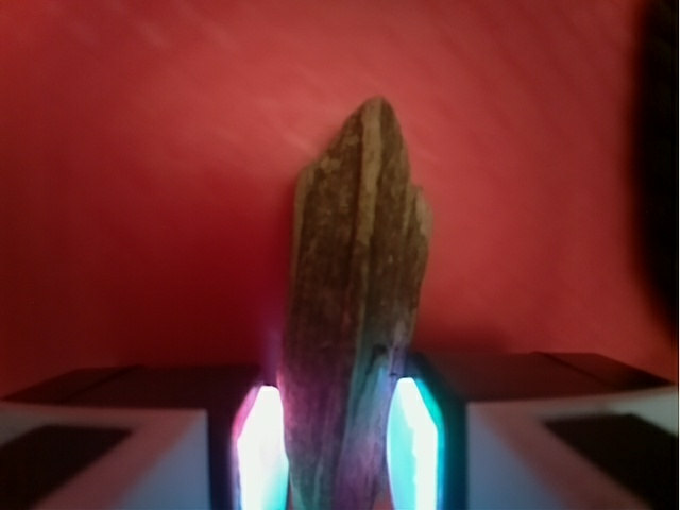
Query: Estimate depth: pixel 63,47.
Result: approx. 6.2 centimeters
Query: What distance is pixel 168,64 from the camera at?
Result: approx. 6.6 centimeters
Query: What's the as-the-crow-flies distance from pixel 180,228 to pixel 284,67?
Result: approx. 3.9 centimeters
Query: I'd like the distance from the camera to pixel 390,159.
Result: approx. 6.2 centimeters
Query: Depth estimate for pixel 458,155, please.
Result: approx. 7.7 centimeters
Query: I want to know how far pixel 168,64 is from pixel 458,155.
Result: approx. 6.3 centimeters
